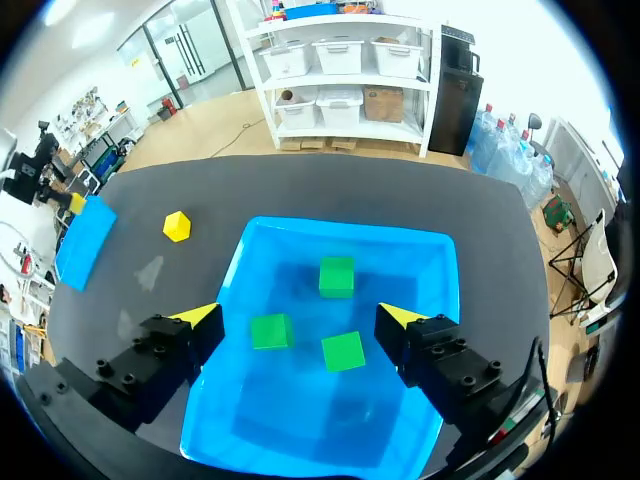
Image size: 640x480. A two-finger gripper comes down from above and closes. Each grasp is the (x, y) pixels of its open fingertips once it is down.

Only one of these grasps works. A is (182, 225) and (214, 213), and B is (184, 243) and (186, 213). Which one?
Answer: B

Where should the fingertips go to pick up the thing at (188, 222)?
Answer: [[170, 251], [191, 209]]

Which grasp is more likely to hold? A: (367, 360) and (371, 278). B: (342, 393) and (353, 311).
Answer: B

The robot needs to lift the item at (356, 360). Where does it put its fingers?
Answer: [[315, 357], [372, 345]]

